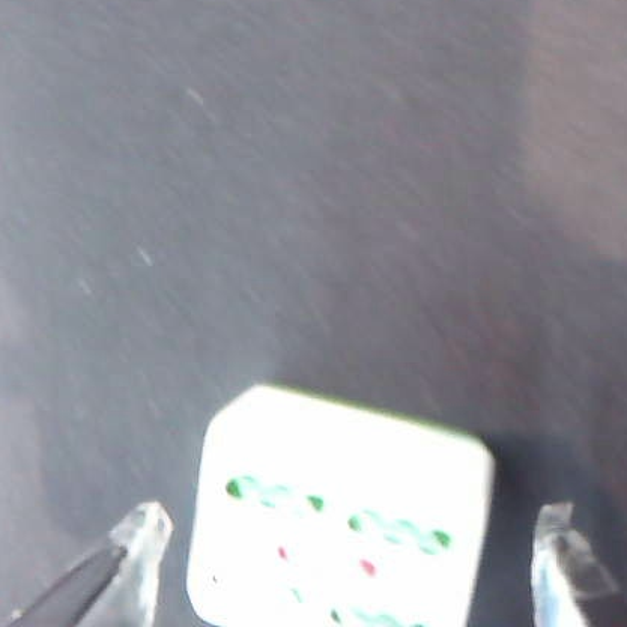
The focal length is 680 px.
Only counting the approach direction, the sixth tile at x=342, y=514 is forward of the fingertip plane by 1.1 centimeters.
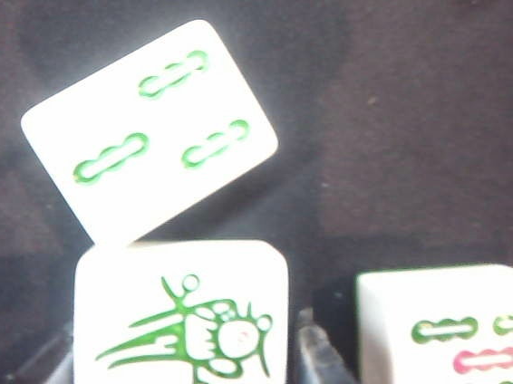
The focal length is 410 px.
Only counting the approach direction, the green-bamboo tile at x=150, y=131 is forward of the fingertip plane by 1.2 centimeters.
